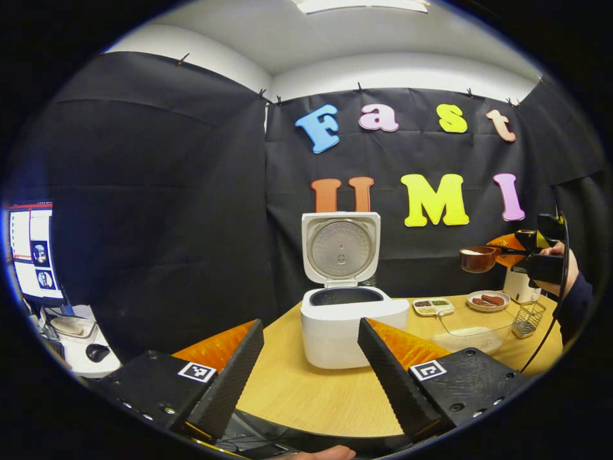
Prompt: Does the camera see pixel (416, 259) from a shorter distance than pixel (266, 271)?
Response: yes

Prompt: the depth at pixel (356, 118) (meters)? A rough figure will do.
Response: ~1.02 meters

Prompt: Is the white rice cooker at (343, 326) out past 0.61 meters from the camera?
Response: no

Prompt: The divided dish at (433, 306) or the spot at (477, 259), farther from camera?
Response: the divided dish

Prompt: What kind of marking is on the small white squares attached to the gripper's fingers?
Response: Black-and-white square tag patterns

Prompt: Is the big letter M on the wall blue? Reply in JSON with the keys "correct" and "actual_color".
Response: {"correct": false, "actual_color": "yellow"}

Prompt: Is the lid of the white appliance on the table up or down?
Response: The lid is up, leaving the appliance open.

